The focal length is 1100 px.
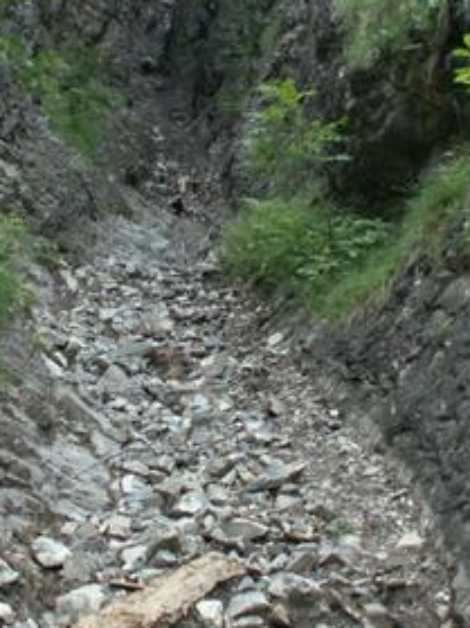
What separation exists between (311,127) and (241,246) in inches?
59.8

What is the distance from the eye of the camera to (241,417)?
8487 mm

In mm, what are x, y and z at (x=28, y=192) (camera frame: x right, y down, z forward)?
(-2279, -1338, 12032)

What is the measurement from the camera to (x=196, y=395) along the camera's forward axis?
29.4 ft

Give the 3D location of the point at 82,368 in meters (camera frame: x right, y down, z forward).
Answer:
(-1.26, 0.44, 9.04)

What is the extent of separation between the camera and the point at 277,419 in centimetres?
842

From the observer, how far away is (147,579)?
6059mm

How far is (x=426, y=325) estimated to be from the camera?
26.2 ft

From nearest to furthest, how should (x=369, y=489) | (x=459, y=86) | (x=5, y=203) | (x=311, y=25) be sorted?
(x=369, y=489), (x=459, y=86), (x=5, y=203), (x=311, y=25)

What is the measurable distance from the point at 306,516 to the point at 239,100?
11336 millimetres

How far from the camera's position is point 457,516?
6318mm

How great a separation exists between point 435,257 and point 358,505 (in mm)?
2257

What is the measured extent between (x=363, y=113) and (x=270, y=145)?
286 cm

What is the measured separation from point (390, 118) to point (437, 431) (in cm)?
423

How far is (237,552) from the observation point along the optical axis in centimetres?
644

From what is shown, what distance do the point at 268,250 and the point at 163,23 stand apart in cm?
1328

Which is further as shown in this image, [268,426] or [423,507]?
[268,426]

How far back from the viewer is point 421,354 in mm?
7818

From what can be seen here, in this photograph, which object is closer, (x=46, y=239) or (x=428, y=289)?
(x=428, y=289)

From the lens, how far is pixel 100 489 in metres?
7.11

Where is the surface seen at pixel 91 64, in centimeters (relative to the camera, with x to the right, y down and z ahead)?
(-238, -413, 1807)

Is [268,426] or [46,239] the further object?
[46,239]

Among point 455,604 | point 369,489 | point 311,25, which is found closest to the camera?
point 455,604
